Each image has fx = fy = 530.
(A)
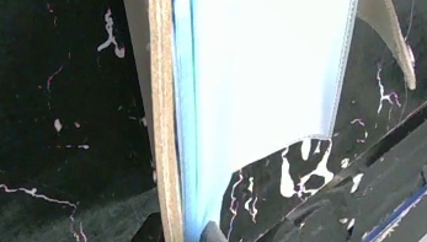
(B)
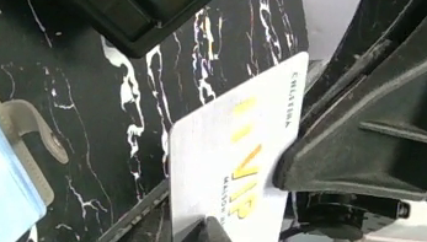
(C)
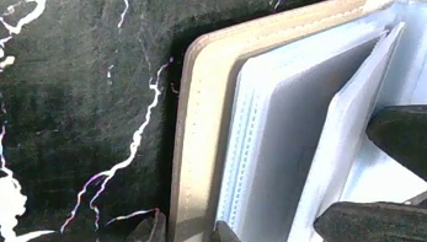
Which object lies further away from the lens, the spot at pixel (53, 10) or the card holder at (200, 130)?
card holder at (200, 130)
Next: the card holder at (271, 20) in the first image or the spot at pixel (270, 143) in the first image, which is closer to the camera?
card holder at (271, 20) in the first image
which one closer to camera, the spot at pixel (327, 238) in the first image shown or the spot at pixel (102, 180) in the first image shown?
spot at pixel (102, 180) in the first image shown
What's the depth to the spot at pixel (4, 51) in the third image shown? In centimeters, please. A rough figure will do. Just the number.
9
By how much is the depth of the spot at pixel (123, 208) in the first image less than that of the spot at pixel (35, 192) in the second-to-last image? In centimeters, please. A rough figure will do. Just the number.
9
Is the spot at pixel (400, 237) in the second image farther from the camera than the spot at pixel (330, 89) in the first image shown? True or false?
True.
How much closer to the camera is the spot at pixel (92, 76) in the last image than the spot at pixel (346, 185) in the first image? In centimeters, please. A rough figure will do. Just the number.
20
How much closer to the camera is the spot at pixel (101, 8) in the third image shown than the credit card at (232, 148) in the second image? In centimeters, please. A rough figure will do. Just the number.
4
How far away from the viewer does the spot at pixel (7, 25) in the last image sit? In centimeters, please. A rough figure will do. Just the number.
9
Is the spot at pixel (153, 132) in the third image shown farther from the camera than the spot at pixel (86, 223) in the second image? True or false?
False.
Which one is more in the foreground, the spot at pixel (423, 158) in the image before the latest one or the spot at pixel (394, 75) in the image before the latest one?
spot at pixel (394, 75) in the image before the latest one
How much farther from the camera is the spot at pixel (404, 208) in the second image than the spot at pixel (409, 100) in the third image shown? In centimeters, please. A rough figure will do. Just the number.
26
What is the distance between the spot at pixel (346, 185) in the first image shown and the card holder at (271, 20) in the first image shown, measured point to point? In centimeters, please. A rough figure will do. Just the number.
17
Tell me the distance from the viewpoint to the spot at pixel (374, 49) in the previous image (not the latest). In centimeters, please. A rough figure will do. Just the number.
19
